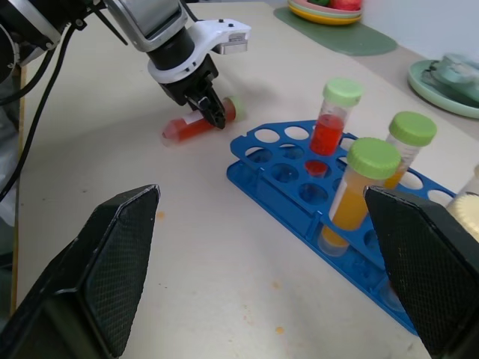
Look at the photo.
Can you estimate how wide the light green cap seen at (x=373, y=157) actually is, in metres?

0.035

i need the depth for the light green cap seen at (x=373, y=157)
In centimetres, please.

21.0

